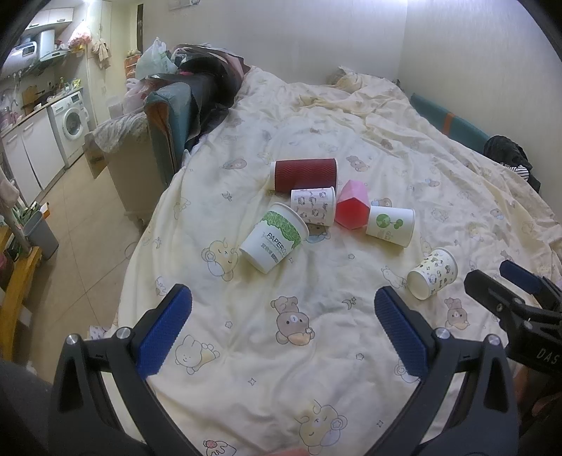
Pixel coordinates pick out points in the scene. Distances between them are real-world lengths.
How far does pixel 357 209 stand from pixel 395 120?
93.0 cm

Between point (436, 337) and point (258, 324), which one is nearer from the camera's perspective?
point (436, 337)

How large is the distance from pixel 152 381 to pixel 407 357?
22.6cm

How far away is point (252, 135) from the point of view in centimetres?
54.6

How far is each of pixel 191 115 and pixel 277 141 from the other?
0.876 feet

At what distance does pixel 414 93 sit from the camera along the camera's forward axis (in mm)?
1205

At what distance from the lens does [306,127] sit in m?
0.701

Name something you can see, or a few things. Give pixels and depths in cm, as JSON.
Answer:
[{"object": "maroon ribbed cup", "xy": [304, 174], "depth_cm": 39.7}, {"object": "tree-logo cup", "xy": [391, 225], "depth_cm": 33.1}, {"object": "PAPER CUP", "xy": [274, 239], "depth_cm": 28.1}, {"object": "pink faceted cup", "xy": [352, 209], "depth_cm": 36.4}, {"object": "small patterned cup", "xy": [313, 206], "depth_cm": 34.4}]

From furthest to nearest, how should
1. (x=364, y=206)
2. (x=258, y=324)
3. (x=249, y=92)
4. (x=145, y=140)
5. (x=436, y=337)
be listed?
1. (x=249, y=92)
2. (x=145, y=140)
3. (x=364, y=206)
4. (x=258, y=324)
5. (x=436, y=337)

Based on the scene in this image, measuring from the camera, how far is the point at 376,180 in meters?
0.498

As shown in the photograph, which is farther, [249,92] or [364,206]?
[249,92]

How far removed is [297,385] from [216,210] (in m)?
0.277

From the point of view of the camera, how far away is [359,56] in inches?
48.51

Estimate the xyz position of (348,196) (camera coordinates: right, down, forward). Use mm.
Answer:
(118, -51, 369)

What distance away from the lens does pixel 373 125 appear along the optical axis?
2.781 ft

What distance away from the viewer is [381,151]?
25.63 inches

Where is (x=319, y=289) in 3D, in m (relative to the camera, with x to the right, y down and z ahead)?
(0.053, 0.092, 0.294)

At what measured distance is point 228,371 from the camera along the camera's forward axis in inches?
7.67
